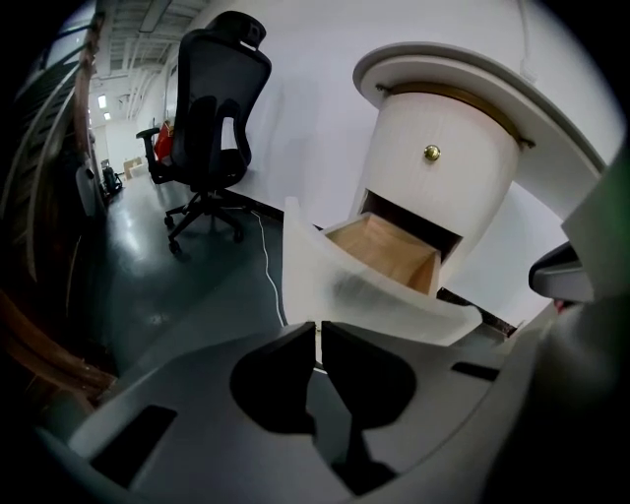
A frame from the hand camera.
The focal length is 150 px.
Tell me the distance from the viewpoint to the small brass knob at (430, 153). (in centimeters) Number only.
17.7
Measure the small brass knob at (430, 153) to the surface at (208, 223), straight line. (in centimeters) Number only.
118.1
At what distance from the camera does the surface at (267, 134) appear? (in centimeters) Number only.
77.5
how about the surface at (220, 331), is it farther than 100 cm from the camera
No.
